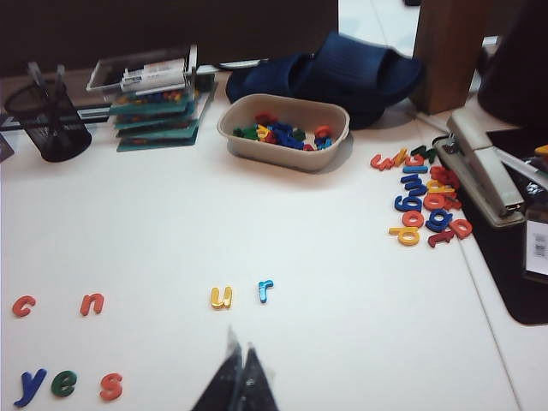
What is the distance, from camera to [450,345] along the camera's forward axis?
1.200 ft

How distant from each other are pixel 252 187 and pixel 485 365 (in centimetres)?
33.8

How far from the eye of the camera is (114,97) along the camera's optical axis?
2.127 feet

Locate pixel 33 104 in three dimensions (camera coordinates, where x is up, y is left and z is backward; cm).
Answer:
(15.2, 37.1, -59.3)

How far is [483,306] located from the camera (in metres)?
0.39

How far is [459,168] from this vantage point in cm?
50.5

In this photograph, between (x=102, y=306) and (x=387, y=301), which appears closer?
(x=387, y=301)

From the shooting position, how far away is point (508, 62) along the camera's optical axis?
0.55 m

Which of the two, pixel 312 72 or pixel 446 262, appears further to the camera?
pixel 312 72

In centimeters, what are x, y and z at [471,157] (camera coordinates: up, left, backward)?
(5.6, -23.3, -47.3)

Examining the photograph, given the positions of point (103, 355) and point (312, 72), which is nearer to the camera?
point (103, 355)

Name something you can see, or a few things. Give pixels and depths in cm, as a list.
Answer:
- stapler (485,175): 45.3 cm
- beige tray (333,128): 57.2 cm

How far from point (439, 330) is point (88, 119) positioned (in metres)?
0.66

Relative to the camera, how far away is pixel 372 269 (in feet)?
1.42

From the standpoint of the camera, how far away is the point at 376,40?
0.80m

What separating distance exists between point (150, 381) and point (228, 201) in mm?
239

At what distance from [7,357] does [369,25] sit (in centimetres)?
84.9

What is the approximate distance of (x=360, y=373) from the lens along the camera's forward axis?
1.172 feet
